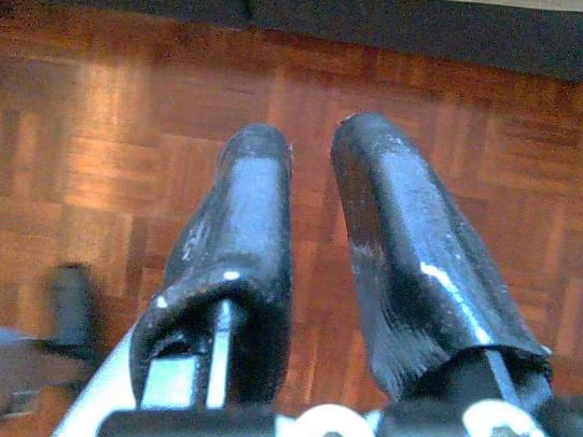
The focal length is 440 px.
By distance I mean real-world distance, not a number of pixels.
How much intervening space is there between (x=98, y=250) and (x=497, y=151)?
0.65m

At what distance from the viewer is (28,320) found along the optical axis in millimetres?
700

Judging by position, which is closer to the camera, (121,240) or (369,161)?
(369,161)

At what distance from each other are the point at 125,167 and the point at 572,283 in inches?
29.34

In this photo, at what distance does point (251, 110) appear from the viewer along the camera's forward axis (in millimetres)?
658

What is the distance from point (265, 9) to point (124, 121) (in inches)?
11.29

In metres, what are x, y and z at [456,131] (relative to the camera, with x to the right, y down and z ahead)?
(0.259, -0.136, 0.664)

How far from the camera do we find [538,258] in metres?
0.69

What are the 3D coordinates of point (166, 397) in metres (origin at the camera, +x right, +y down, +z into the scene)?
(-0.019, 0.027, 0.066)

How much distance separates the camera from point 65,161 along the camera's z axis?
2.204 feet

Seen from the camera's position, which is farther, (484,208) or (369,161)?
(484,208)

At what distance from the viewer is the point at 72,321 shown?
0.63 metres

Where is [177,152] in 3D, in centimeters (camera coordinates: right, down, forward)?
(-17.6, -10.2, 66.6)

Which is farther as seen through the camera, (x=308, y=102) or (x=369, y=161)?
(x=308, y=102)

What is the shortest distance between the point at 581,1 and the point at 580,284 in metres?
0.49

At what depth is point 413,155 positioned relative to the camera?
7.1cm

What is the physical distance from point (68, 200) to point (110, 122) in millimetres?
139

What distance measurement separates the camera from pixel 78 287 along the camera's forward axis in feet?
2.14

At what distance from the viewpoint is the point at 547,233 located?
68.9cm

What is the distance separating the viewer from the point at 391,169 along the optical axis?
0.221 feet

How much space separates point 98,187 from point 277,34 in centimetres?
36.1
